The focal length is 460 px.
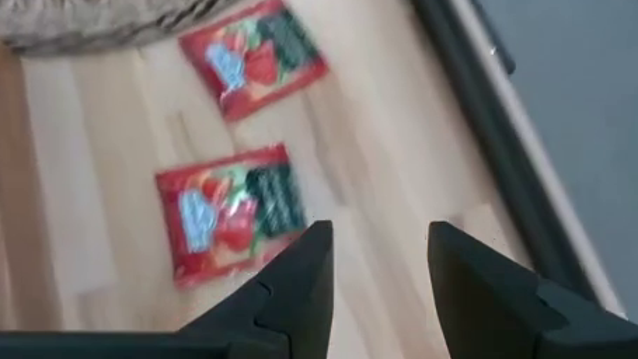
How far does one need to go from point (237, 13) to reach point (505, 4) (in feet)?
4.559

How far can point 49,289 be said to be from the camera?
0.239 metres

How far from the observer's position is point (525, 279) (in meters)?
0.074

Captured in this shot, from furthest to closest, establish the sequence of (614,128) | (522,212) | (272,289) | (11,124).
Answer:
(614,128) > (522,212) > (11,124) > (272,289)

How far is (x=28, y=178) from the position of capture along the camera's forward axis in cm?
24.6

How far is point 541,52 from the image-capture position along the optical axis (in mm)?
1394

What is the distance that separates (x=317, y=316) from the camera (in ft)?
0.262

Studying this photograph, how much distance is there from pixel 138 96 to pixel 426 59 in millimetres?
188

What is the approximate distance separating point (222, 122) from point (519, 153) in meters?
0.184

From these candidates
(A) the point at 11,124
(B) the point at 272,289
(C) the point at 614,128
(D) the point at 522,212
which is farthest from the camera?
(C) the point at 614,128

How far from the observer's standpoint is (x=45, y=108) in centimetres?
26.6

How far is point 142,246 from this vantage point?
9.88 inches

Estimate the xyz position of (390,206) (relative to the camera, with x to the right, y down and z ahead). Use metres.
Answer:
(0.043, 0.016, 0.275)

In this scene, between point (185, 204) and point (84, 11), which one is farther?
point (84, 11)

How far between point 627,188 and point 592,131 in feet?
0.635

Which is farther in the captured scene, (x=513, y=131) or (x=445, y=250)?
(x=513, y=131)

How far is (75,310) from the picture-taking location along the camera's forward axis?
9.38 inches

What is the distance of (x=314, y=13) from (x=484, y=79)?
0.400ft

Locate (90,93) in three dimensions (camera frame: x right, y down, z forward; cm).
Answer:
(-13.5, -5.1, 27.2)

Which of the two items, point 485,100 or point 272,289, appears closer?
point 272,289

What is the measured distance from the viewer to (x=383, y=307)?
10.12 inches

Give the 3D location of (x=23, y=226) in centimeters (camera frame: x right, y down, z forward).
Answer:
(-14.1, 2.2, 22.3)

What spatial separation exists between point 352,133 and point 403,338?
0.123m
